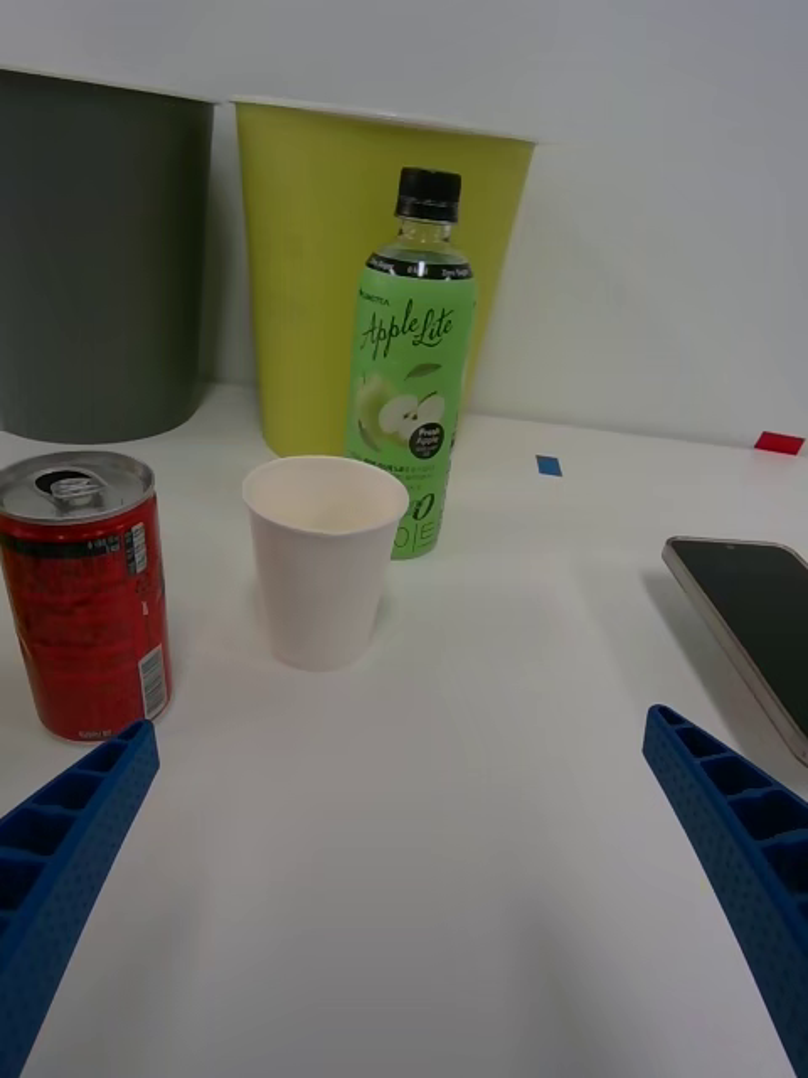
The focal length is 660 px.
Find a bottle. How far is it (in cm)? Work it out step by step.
Pixel: (413, 309)
Edge pixels: (352, 355), (462, 371)
Size in the image = sqrt((462 - 352)**2 + (371 - 355)**2) = 111 px
Real size ~ 5.8 cm
Distance from the camera = focal length * real size / size in the image = 660 * 5.8 / 111 = 34.5 cm
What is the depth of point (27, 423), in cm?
47.4
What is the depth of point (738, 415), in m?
0.630
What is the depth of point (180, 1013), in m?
0.184
